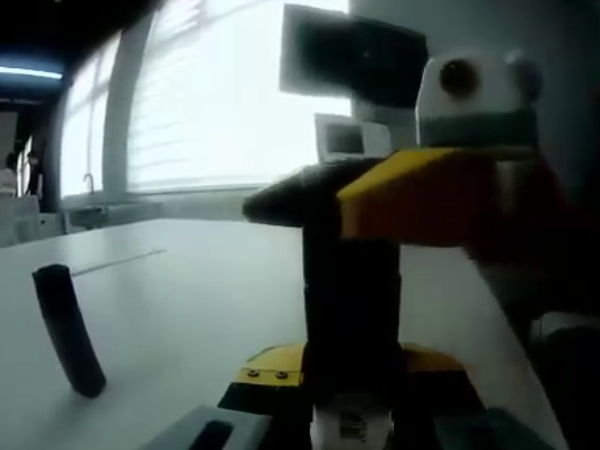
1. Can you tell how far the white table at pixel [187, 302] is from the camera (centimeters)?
Roughly 28.4 cm from the viewpoint.
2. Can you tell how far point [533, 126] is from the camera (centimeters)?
Roughly 11.5 cm from the viewpoint.
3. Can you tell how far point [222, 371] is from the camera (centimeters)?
Roughly 16.4 cm from the viewpoint.
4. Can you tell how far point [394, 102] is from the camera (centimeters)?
Roughly 97.6 cm from the viewpoint.
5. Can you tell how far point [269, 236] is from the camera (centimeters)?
Roughly 68.1 cm from the viewpoint.
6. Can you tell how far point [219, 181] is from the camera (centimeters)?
Roughly 153.1 cm from the viewpoint.
